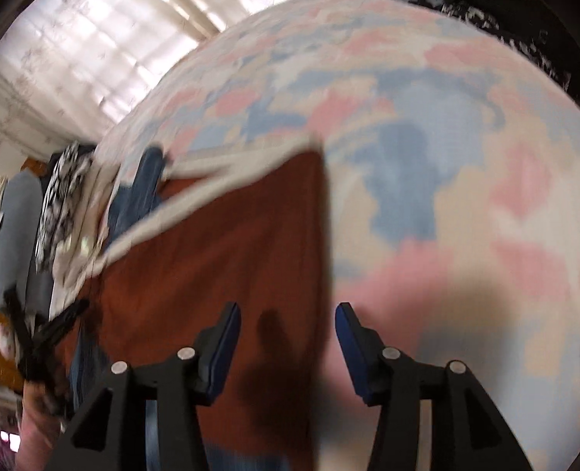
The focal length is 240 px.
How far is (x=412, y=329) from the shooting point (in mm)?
114

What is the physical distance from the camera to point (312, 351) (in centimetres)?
13.1

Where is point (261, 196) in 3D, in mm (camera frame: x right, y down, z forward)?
(-24, -34, 202)

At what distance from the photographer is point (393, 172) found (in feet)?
0.532

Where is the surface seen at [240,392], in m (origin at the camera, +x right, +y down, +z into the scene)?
(-0.032, 0.102, 0.127)

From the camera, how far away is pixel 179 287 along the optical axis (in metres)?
0.193

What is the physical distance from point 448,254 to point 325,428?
13.0 cm

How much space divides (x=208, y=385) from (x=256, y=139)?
0.253 metres

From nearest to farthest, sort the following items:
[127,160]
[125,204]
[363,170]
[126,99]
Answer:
[363,170], [125,204], [127,160], [126,99]

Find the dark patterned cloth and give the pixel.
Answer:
(517, 42)

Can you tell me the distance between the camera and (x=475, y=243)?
11.3 centimetres

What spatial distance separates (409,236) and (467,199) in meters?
0.051

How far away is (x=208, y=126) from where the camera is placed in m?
0.332

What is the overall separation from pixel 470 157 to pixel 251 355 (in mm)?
212

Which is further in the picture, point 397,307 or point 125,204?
point 125,204

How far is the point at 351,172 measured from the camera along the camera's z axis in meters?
0.180

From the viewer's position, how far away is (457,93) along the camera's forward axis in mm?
156

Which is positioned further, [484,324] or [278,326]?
[278,326]
